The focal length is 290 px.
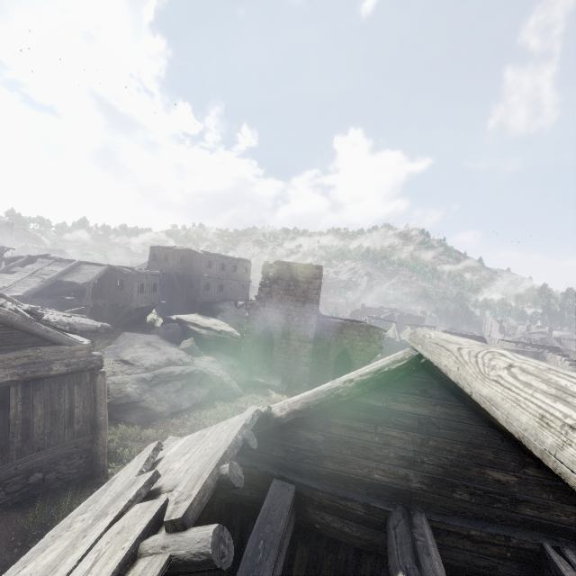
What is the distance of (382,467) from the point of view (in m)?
4.82

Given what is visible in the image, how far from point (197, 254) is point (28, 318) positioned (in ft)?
92.4

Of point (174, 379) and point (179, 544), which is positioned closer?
point (179, 544)

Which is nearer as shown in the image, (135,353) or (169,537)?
(169,537)

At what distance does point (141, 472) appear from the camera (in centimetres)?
420

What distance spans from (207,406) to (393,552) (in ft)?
48.1

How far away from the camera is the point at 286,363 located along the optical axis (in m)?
24.6

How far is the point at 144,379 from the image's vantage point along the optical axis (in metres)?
15.3

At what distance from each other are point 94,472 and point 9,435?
2.94m

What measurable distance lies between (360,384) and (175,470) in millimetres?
3050

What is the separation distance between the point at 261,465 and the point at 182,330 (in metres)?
21.8

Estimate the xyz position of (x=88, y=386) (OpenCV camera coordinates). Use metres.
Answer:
(-6.16, 3.05, 8.91)

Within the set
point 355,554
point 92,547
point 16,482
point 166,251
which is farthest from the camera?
point 166,251

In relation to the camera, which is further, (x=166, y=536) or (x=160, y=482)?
(x=160, y=482)

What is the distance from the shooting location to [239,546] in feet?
17.9

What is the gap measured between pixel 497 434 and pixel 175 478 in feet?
15.9

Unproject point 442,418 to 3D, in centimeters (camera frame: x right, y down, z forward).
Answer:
(252, 214, 470)

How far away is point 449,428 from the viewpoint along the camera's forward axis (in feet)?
15.3

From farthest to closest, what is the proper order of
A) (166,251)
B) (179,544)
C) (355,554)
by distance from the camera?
1. (166,251)
2. (355,554)
3. (179,544)

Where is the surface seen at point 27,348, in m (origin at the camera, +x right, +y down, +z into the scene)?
(-6.90, 1.61, 7.63)

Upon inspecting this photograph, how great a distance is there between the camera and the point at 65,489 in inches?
330

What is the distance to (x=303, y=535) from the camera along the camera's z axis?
201 inches

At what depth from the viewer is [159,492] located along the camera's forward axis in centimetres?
350
